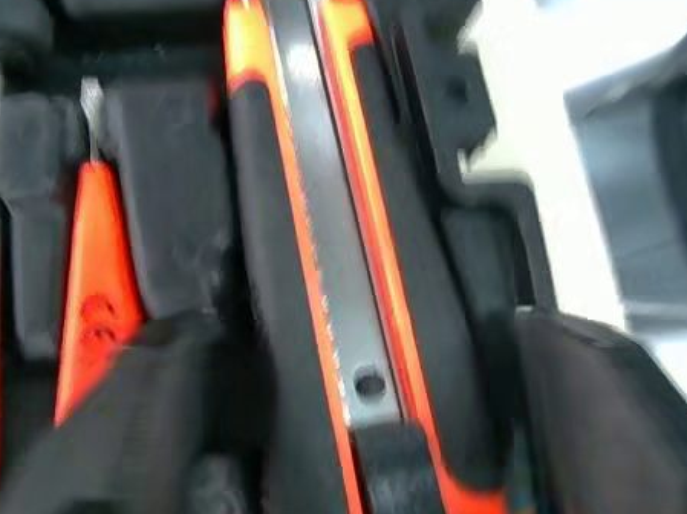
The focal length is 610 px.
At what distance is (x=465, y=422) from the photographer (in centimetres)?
9.7

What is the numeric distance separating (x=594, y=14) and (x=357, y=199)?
292 millimetres

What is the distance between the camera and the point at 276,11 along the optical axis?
0.406 feet

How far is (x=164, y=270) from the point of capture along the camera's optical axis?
104mm

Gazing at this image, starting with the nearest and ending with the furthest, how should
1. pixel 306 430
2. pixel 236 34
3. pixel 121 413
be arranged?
pixel 121 413, pixel 306 430, pixel 236 34

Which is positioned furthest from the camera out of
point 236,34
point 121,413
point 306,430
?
point 236,34

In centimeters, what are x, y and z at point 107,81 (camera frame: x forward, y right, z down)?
(13.2, -5.1, -3.8)

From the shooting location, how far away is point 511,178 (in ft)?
0.373

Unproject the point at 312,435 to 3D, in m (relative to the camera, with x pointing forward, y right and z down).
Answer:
(0.094, -0.005, 0.028)

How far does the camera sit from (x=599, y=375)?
81 millimetres

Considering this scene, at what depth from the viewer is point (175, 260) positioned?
4.14 inches

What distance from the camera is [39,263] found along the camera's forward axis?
105 mm

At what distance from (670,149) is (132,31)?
1.081 feet

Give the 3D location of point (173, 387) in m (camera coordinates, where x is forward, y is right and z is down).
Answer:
(0.082, -0.023, 0.018)

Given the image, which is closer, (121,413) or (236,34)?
(121,413)

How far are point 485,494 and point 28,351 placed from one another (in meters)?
0.080

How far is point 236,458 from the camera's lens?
101 millimetres

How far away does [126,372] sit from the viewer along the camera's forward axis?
0.269ft

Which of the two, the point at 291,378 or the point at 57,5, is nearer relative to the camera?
the point at 291,378

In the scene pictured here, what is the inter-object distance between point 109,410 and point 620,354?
0.067 m

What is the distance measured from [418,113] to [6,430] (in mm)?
93
